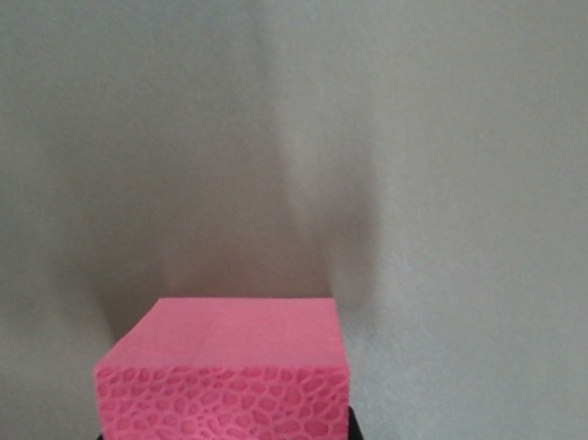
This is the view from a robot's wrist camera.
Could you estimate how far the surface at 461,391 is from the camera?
About 18.5 centimetres.
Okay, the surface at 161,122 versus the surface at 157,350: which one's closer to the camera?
The surface at 157,350.
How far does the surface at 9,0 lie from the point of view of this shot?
About 15.4 centimetres.
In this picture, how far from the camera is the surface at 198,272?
About 17.2 centimetres.
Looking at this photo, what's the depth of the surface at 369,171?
About 16.9 centimetres.
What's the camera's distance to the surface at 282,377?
About 11.9 centimetres.
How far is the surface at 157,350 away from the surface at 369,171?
About 8.7 centimetres.
